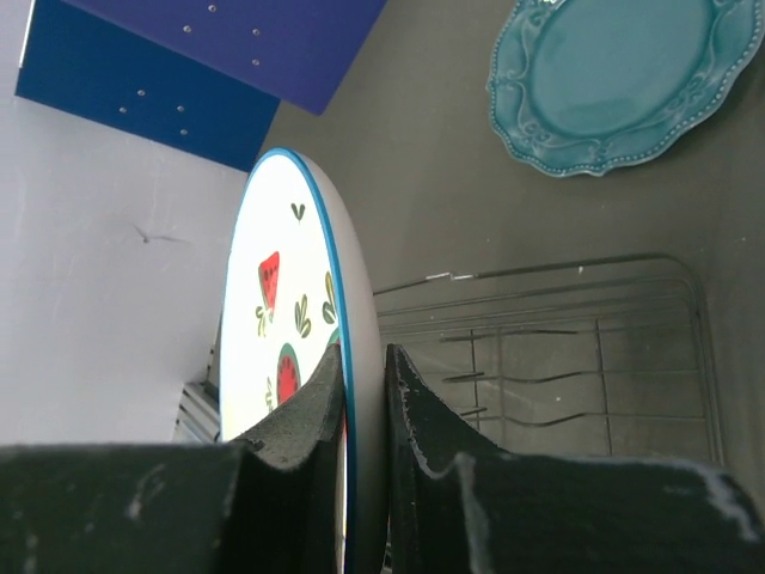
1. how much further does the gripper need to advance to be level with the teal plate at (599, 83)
Estimated 291 millimetres.
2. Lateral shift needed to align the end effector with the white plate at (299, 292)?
Best guess: 32 millimetres left.
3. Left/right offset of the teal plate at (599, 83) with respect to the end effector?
181 millimetres right, approximately.
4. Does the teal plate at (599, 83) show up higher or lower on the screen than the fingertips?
The teal plate at (599, 83) is higher in the image.
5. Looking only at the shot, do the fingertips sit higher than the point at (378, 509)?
Yes.
